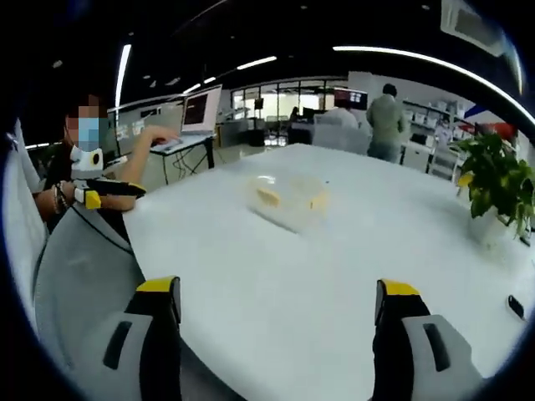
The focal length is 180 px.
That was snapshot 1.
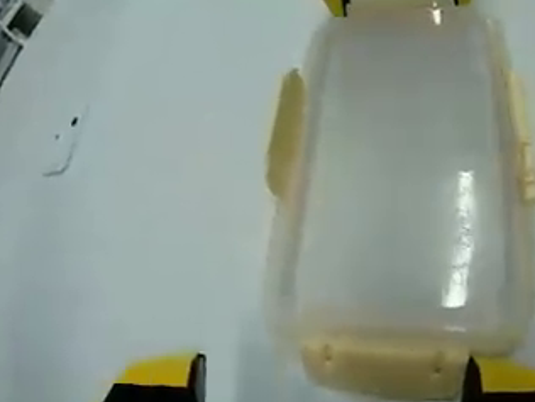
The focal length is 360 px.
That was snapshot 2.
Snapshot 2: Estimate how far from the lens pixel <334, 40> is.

Maybe 19.6 centimetres.

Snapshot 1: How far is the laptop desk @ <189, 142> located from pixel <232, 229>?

The distance is about 51.9 centimetres.

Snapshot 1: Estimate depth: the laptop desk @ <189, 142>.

Its depth is about 67.3 centimetres.

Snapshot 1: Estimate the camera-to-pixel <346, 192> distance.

The camera is 52.6 centimetres from pixel <346, 192>.

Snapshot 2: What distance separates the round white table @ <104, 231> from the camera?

23.5 centimetres, roughly.

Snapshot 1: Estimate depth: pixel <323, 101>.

Roughly 495.0 centimetres from the viewpoint.

